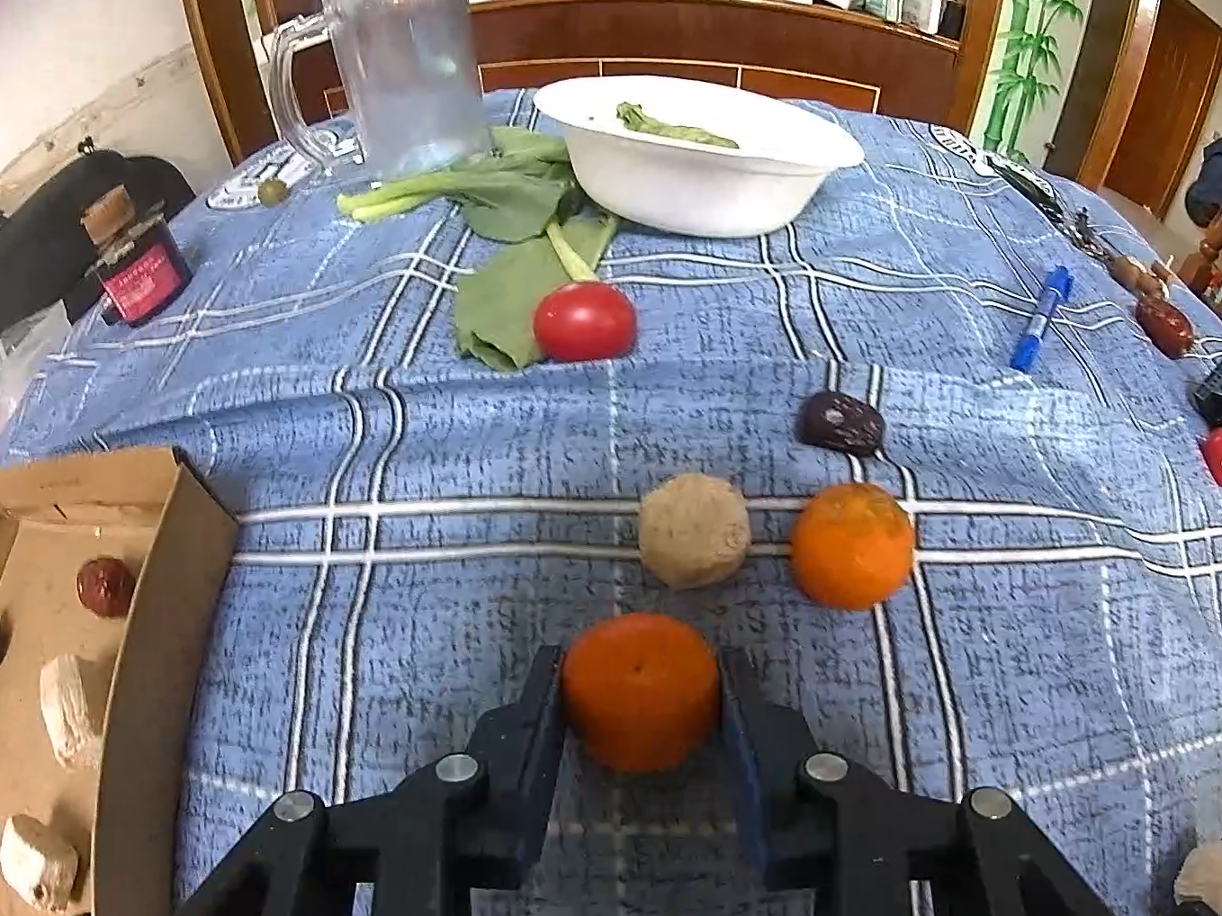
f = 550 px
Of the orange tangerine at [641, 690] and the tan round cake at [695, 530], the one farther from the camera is the tan round cake.
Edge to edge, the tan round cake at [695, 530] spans 2.8 centimeters.
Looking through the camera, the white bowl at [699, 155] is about 17.2 centimeters away.
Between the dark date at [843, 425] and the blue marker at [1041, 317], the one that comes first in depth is the dark date.
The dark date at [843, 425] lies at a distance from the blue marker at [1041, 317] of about 16.3 centimeters.
